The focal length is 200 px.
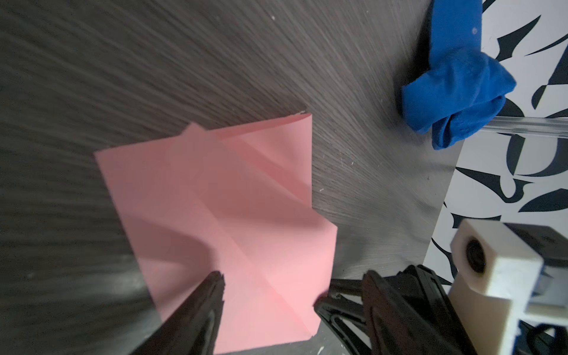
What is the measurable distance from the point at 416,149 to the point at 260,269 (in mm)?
283

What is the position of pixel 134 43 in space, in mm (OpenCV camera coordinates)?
(-50, -38, 64)

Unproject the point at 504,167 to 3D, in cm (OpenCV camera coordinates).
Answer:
(63.0, -0.8, 58.3)

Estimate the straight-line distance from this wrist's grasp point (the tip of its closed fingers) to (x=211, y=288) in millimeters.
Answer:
34

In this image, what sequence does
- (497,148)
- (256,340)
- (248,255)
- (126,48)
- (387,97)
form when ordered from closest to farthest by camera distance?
1. (126,48)
2. (248,255)
3. (256,340)
4. (387,97)
5. (497,148)

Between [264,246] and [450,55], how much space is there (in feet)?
0.759

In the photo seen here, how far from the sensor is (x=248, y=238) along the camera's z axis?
11.1 cm

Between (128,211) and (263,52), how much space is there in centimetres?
8.4

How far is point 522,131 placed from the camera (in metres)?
0.570

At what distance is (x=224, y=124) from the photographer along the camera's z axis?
9.0cm

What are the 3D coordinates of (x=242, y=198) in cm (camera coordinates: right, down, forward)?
(-2.5, 1.3, 10.3)

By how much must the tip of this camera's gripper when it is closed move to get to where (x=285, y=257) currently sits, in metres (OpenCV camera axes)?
(-0.002, 0.003, 0.037)

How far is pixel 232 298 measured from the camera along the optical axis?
0.115 meters

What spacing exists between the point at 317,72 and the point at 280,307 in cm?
15.1

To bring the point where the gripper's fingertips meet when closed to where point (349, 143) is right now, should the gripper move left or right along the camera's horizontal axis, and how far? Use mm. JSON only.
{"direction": "right", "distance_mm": 50}

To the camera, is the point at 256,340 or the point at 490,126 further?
the point at 490,126

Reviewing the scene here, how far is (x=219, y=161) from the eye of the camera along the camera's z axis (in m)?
0.091

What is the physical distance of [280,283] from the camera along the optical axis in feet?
0.446

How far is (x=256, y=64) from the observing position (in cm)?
9.3

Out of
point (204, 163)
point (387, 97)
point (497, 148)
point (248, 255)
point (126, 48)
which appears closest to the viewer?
point (126, 48)

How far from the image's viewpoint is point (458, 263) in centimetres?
12.9

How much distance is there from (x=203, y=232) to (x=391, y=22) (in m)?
0.202

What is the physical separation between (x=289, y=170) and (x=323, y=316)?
0.119 meters

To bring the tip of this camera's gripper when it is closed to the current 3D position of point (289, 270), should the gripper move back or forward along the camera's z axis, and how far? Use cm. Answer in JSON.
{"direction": "forward", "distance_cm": 4.2}

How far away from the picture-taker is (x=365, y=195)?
0.683 ft

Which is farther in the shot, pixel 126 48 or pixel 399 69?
pixel 399 69

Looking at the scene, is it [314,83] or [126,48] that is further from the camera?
[314,83]
